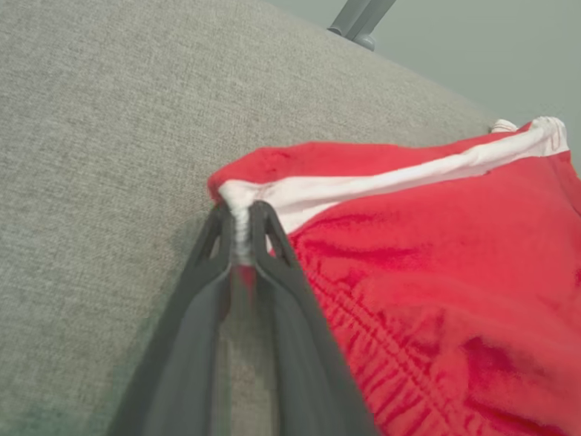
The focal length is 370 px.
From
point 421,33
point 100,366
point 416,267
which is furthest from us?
point 421,33

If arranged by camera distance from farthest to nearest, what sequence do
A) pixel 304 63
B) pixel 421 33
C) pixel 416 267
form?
pixel 421 33
pixel 304 63
pixel 416 267

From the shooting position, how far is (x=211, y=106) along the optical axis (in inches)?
6.28

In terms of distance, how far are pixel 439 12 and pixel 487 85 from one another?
0.18 m

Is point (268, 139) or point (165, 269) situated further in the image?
point (268, 139)

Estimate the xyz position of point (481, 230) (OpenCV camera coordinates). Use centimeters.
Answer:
(9.6, 0.5, 19.7)

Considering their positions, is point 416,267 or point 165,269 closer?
point 165,269

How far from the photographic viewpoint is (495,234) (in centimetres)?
20.1

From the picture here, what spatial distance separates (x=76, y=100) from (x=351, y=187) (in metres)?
0.12

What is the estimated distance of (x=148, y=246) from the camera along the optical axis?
0.12 meters

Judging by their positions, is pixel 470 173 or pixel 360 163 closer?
pixel 360 163

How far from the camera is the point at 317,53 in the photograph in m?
0.23

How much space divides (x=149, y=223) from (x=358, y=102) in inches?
5.89

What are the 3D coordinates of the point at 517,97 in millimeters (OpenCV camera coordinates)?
(401, -216, 677)

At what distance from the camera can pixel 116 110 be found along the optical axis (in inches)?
5.29

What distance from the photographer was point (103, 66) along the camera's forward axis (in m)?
0.14

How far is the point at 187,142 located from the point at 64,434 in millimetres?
106

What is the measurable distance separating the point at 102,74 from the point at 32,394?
121 mm

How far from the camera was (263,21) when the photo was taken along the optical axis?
0.721ft

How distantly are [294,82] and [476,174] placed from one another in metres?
0.12

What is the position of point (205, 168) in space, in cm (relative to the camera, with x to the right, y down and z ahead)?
(-3.4, -2.1, 14.2)

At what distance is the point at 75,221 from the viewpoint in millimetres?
109

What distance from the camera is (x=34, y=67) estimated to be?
0.13 meters
